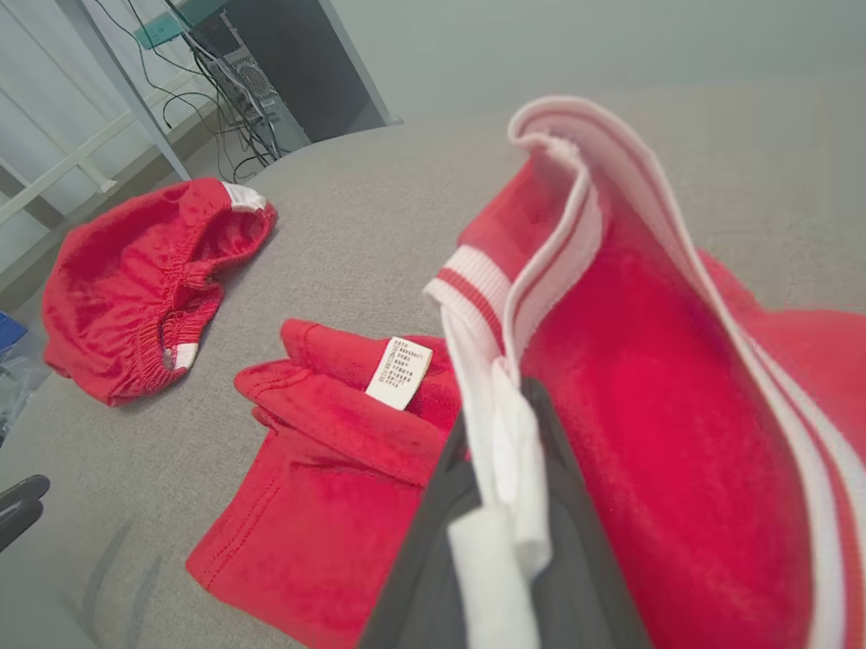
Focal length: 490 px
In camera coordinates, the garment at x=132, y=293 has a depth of 378 mm.
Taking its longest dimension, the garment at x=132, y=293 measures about 189 mm.
